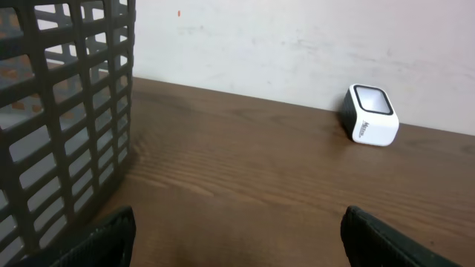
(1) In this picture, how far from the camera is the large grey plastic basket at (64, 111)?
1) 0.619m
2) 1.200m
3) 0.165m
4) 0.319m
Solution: 3) 0.165m
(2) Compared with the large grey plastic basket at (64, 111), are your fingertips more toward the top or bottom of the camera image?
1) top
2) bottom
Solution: 2) bottom
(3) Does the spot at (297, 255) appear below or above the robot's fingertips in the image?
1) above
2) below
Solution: 2) below
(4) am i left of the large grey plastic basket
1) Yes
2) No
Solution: 2) No
